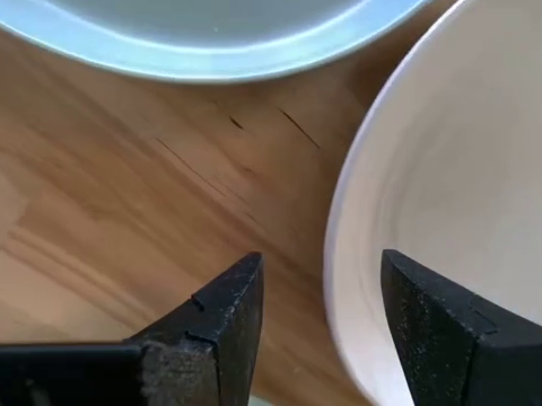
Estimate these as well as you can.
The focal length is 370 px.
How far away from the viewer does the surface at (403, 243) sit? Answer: 14.6 cm
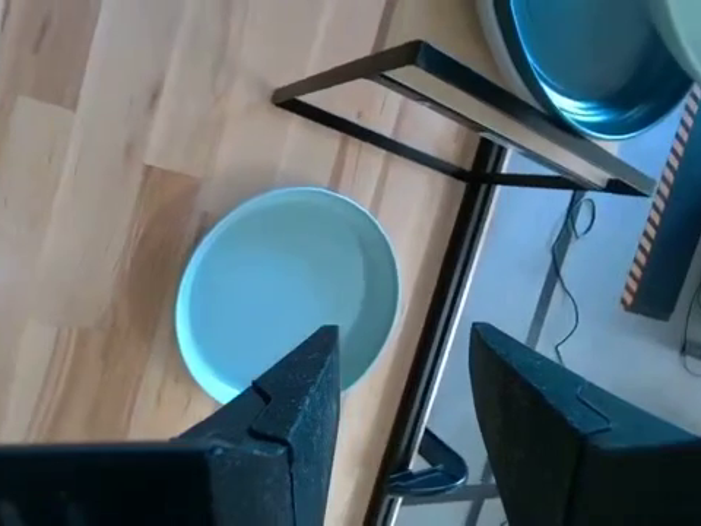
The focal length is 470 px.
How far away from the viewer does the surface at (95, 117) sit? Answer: 29.9 cm
